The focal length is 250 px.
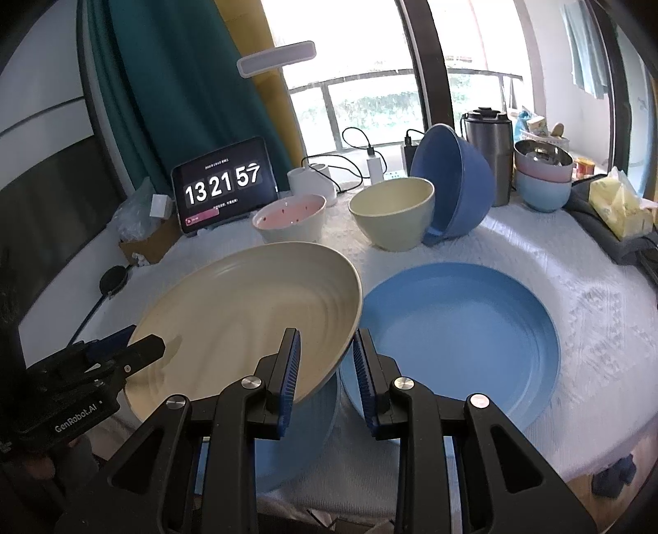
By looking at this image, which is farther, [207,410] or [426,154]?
[426,154]

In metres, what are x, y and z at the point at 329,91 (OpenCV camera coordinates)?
(0.026, -1.368, 1.620)

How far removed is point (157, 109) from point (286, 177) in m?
0.396

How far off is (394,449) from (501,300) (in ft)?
0.558

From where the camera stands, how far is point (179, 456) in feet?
0.150

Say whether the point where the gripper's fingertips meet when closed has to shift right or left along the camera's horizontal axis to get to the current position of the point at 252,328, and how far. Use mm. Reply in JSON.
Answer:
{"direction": "left", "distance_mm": 61}

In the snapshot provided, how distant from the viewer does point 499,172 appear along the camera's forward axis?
320mm

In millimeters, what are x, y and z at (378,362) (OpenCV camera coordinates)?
(20, 36, 90)

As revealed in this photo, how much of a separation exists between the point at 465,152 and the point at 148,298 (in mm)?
526

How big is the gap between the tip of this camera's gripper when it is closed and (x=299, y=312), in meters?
0.064

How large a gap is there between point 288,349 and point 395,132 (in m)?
2.122

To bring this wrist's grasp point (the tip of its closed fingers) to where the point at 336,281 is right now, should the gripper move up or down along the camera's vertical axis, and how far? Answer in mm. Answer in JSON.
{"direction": "up", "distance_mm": 27}

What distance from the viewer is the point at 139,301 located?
371 millimetres

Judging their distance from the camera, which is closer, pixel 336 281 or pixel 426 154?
pixel 336 281

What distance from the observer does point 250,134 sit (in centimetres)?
50.7

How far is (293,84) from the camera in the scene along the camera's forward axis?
5.270 ft

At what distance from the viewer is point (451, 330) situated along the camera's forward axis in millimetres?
206

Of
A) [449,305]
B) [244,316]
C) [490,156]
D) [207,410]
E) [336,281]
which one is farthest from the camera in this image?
[490,156]

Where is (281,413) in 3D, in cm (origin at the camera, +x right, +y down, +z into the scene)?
(-1.4, 4.6, 7.0)

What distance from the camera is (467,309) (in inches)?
8.58

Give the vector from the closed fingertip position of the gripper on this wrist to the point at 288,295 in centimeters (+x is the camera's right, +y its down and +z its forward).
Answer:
(-3.2, -1.4, 7.6)

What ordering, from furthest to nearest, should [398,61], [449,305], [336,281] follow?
[398,61], [449,305], [336,281]

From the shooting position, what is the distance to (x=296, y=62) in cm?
35.6

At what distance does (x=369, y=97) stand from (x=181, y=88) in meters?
1.661

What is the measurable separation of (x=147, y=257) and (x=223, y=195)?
0.740ft

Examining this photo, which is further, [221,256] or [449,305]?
[221,256]

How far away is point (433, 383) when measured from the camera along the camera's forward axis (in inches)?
6.80
